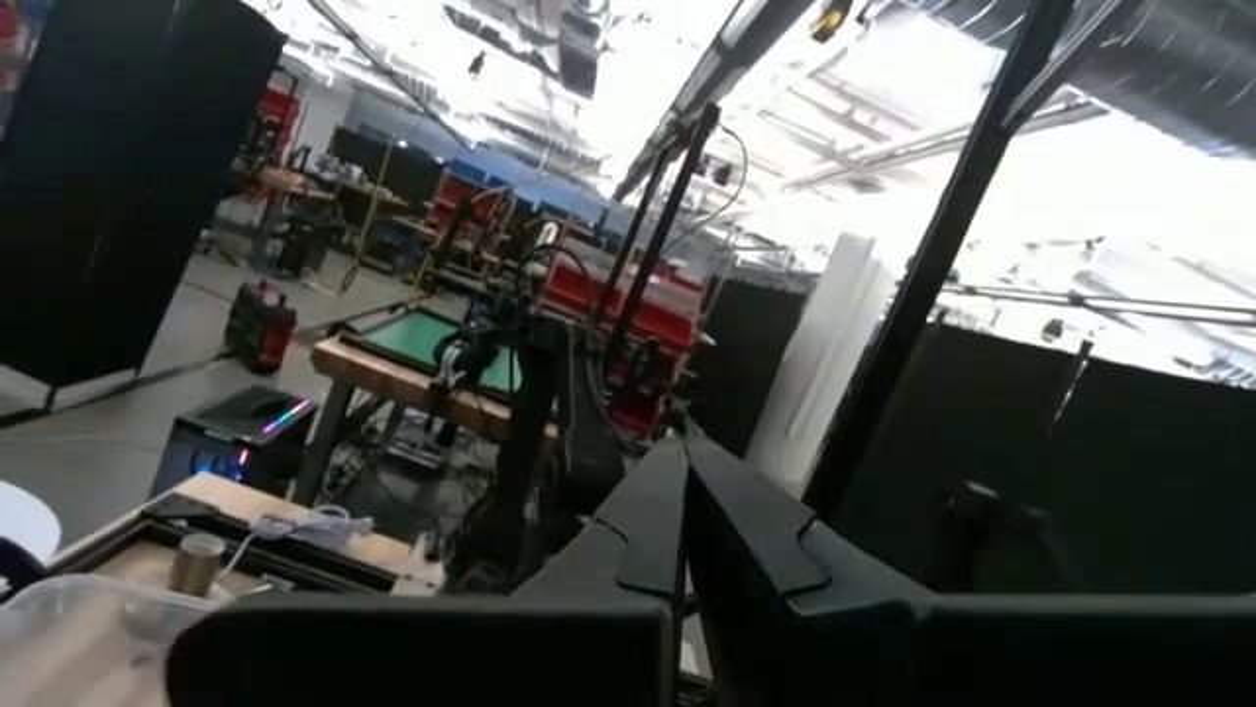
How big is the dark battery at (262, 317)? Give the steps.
Physical span ≈ 50.6 cm
Endpoints: (245, 367), (273, 289)
Apparent span = √((273 − 245)² + (367 − 289)²) = 83 px
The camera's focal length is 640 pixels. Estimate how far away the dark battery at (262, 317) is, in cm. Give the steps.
Depth = focal length × physical span / apparent span = 640 × 50.6 / 83 = 390.2 cm
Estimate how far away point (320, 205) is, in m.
5.442
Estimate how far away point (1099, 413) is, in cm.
245.4
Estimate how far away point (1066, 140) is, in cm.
333.5
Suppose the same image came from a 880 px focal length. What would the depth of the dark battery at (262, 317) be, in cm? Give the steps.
Depth = focal length × physical span / apparent span = 880 × 50.6 / 83 = 536.5 cm
